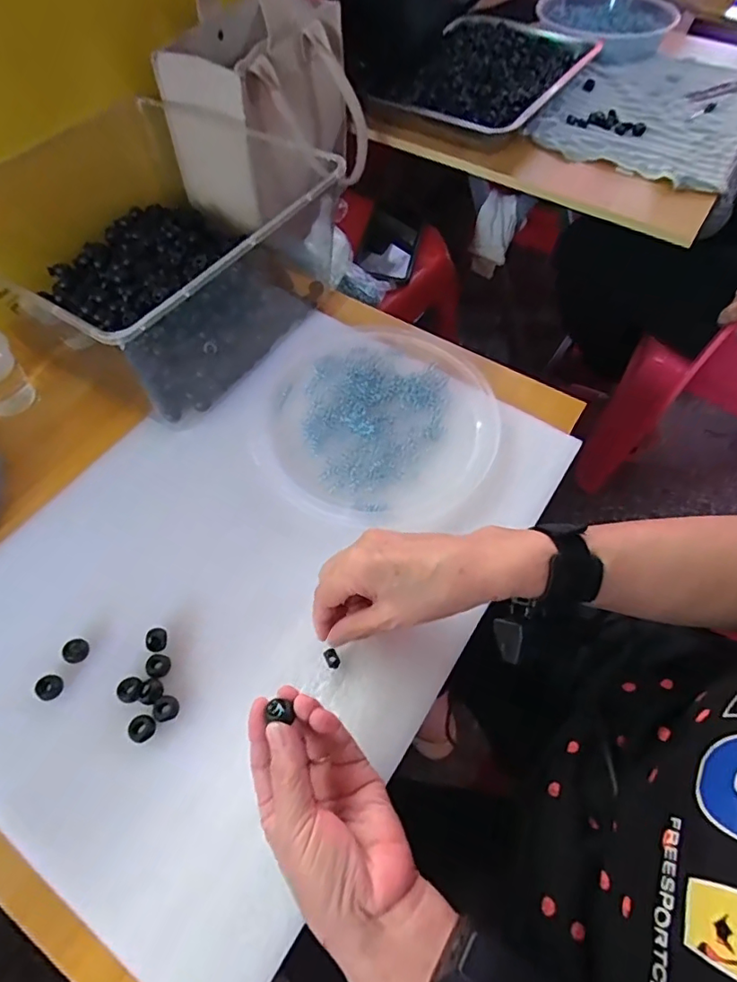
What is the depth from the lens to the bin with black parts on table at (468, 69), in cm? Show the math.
Edges: (364, 97), (600, 44)
Actual span parallel to the image plane ≈ 33.6 cm
Apparent span = √((600 - 364)² + (97 - 44)²) = 242 px
Focal length ≈ 520 px
Distance = focal length · actual span / apparent span = 520 · 33.6 / 242 = 72.2 cm
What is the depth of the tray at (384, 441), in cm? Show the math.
Edges: (268, 429), (501, 429)
Actual span parallel to the image plane ≈ 23.9 cm
Apparent span = 501 - 268 = 233 px
Distance = focal length · actual span / apparent span = 520 · 23.9 / 233 = 53.3 cm
